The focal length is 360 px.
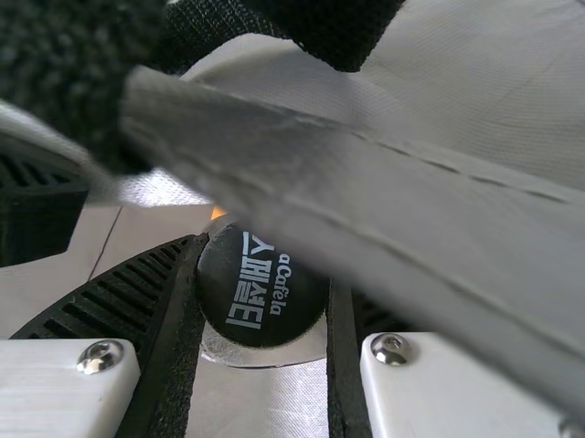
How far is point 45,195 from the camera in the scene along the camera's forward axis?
0.251 ft

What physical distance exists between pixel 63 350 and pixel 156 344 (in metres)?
0.016

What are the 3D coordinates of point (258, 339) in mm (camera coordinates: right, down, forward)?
(-9, 33, 97)

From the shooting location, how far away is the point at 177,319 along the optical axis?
0.079 meters

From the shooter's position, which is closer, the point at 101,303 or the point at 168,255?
the point at 101,303

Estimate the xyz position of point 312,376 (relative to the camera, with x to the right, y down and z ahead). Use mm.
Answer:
(14, 117, 264)

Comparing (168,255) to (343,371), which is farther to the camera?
(168,255)

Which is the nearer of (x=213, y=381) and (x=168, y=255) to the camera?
(x=168, y=255)

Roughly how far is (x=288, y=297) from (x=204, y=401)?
0.735ft

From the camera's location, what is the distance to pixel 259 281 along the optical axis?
0.098 m

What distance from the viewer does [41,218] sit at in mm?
80

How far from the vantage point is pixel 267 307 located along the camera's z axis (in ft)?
0.321

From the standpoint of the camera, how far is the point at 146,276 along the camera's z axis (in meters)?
0.093

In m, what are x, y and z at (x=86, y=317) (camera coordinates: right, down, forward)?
(-0.045, 0.022, 0.078)

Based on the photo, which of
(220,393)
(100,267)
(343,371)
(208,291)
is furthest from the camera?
(100,267)

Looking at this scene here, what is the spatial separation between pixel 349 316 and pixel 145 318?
0.045 metres

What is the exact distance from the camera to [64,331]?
0.075m

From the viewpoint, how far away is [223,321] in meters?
0.097

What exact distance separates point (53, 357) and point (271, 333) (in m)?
0.051

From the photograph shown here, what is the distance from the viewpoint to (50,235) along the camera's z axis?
85 mm

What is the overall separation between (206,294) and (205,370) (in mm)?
215

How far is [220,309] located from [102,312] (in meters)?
0.029

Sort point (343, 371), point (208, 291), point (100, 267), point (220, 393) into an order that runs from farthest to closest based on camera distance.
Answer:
point (100, 267) > point (220, 393) > point (208, 291) > point (343, 371)
